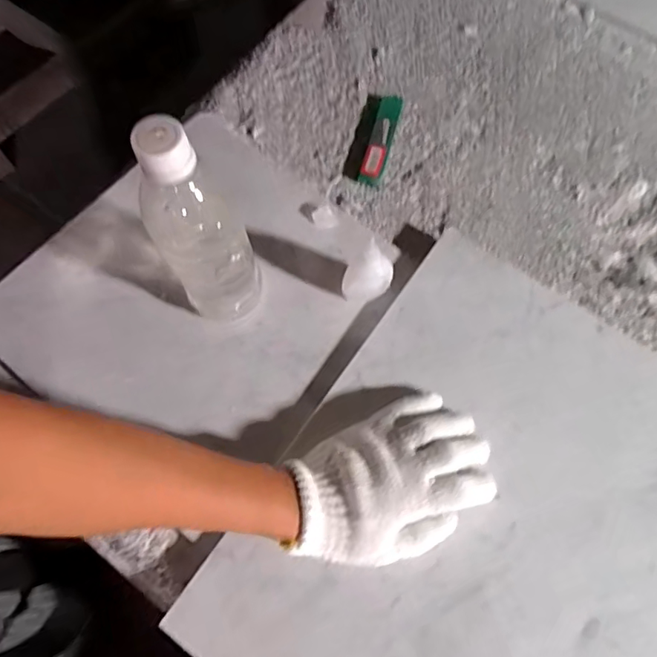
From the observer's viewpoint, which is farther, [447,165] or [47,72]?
[47,72]

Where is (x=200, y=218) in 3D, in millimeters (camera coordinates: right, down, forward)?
(-96, -83, 398)

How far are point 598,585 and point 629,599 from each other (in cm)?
2.3

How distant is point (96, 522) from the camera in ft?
0.967

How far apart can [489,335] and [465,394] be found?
0.184 ft

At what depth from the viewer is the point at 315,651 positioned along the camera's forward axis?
384mm

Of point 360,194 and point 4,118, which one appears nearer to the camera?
point 360,194

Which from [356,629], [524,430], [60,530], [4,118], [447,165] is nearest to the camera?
[60,530]

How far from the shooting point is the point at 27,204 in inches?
60.60

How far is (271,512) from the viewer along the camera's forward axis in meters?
0.351

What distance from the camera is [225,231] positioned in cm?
41.4

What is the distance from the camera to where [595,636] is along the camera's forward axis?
38.3 cm

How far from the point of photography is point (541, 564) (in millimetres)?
399

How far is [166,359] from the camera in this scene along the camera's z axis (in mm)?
466

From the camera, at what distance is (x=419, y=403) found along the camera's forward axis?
16.60 inches

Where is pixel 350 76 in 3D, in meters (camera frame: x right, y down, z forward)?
(0.025, -0.288, 0.592)

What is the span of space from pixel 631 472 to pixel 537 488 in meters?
0.080

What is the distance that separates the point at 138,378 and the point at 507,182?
41.1 centimetres

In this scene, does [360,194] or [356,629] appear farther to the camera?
[360,194]

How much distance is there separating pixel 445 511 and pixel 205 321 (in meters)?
0.261

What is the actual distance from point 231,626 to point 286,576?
5.0cm

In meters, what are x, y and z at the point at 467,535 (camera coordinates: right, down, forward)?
(0.107, 0.159, 0.405)

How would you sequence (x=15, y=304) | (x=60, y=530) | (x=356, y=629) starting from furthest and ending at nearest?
(x=15, y=304), (x=356, y=629), (x=60, y=530)
